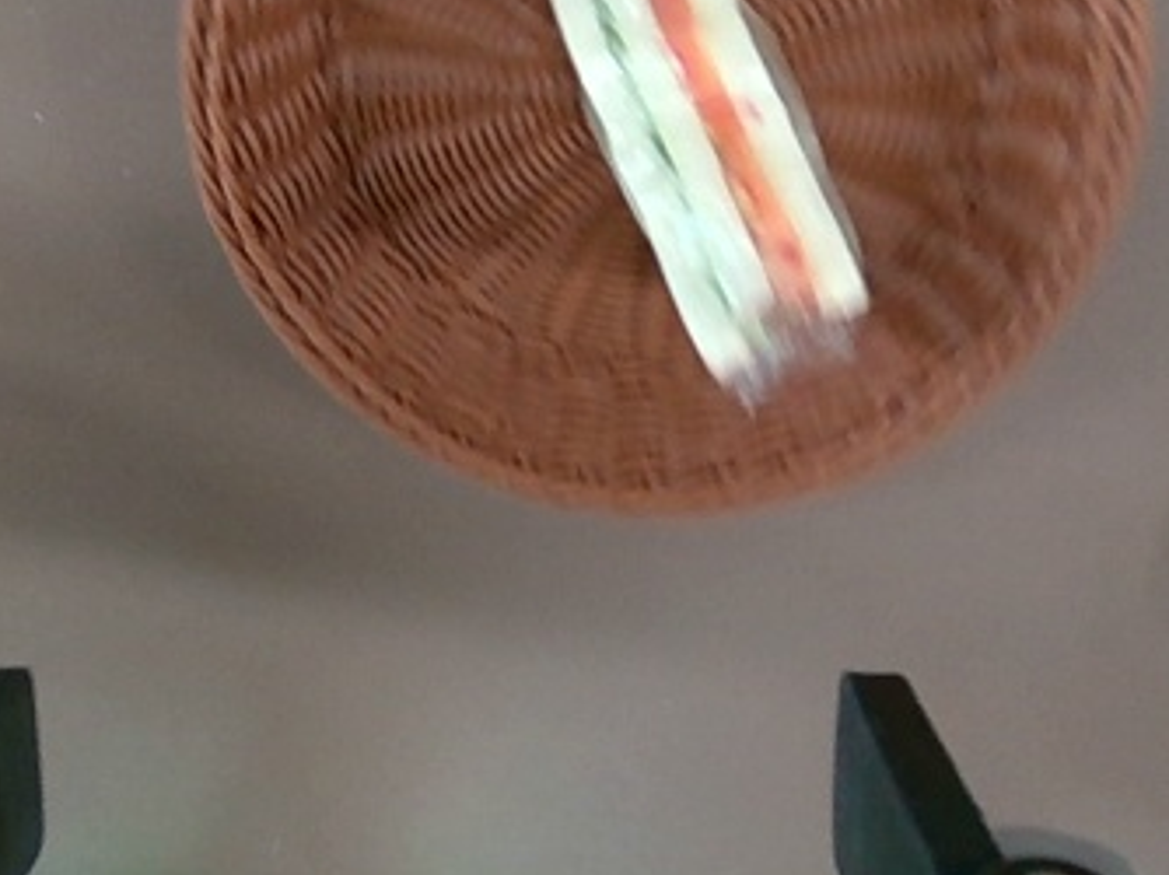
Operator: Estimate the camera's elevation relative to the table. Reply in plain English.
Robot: The camera is 17.8 in above the table.
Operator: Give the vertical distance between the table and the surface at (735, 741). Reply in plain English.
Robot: Measured up from the table, the surface at (735, 741) is at 0.0 in.
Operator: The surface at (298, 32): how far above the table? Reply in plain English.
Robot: The surface at (298, 32) is 0.9 in above the table.
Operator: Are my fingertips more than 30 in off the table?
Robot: Nope.
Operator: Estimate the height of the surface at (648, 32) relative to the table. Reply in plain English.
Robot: Measured up from the table, the surface at (648, 32) is at 2.9 in.
